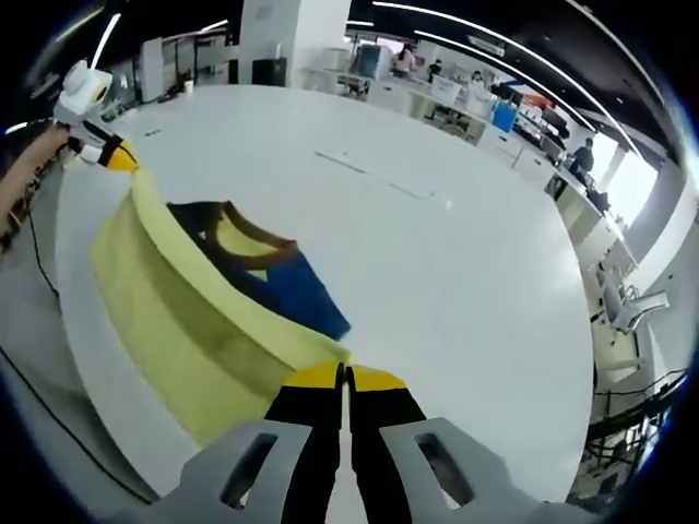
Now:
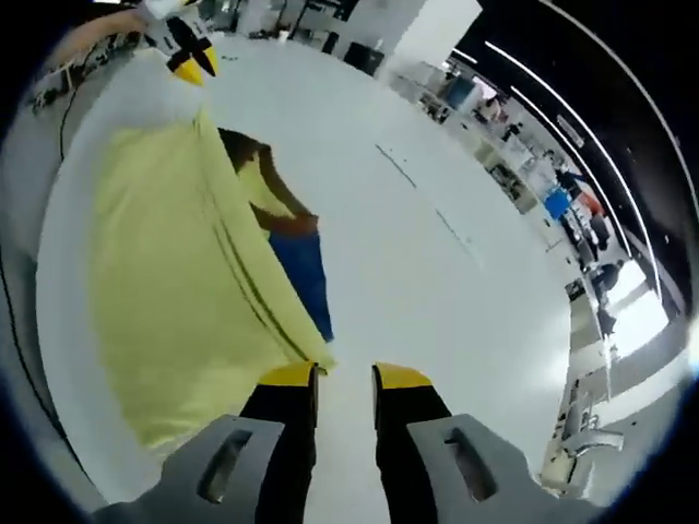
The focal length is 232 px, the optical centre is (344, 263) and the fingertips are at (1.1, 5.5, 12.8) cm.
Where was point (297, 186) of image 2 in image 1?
[267, 223]
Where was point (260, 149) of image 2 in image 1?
[224, 207]
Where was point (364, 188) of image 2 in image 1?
[321, 197]
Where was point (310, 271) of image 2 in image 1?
[311, 282]
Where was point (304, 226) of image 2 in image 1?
[288, 252]
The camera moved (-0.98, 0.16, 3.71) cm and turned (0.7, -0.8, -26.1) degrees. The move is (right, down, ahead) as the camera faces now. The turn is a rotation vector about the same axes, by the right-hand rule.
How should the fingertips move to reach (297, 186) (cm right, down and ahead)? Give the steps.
Match in image 1: (267, 223)
Lens distortion: too large to triangulate
Depth ≈ 26.0 cm
Right of the camera ≈ -5.6 cm
Down from the camera ≈ -9.1 cm
From the fingertips = (right, down, depth) − fingertips = (-5.6, -9.1, 26.0) − (1.1, 5.5, 12.8) = (-6.7, -14.6, 13.2) cm
Between the fingers? no
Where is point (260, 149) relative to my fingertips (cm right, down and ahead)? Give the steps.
Match in image 1: (224, 207)
Lens distortion: too large to triangulate
Depth ≈ 25.0 cm
Right of the camera ≈ -10.5 cm
Down from the camera ≈ -14.2 cm
From the fingertips = (right, down, depth) − fingertips = (-10.5, -14.2, 25.0) − (1.1, 5.5, 12.8) = (-11.6, -19.7, 12.2) cm
Between the fingers? no
